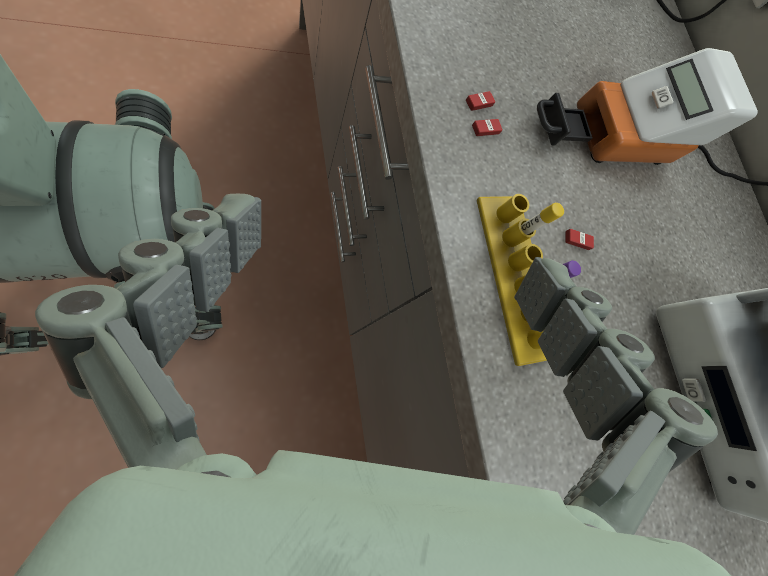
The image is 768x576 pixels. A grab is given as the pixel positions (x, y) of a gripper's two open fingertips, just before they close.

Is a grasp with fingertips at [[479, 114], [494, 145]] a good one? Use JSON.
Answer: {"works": true}

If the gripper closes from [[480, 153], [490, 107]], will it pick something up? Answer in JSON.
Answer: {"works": false, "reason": "blocked"}

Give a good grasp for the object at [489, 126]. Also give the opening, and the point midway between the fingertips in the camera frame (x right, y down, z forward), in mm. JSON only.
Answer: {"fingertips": [[480, 116], [491, 143]], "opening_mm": 39, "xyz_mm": [132, -205, 443]}

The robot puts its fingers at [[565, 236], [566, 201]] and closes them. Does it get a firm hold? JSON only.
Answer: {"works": false, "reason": "finger_hits_object"}

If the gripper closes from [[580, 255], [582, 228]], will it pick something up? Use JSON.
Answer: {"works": true}

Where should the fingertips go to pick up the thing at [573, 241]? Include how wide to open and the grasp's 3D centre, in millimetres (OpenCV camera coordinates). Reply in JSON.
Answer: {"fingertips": [[577, 227], [577, 254]], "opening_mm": 39, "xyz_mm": [249, -61, 441]}

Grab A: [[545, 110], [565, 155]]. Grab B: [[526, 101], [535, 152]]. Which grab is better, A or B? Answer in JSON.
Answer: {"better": "B", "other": "finger_hits_object"}

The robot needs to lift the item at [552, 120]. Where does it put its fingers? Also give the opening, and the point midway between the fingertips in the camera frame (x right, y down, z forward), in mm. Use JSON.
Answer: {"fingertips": [[530, 99], [548, 156]], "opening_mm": 88, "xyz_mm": [210, -216, 461]}

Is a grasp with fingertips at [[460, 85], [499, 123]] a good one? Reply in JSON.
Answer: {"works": false, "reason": "blocked"}

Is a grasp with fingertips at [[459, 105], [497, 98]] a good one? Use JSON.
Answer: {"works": true}

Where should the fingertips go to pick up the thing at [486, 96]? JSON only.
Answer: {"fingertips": [[472, 90], [486, 115]]}

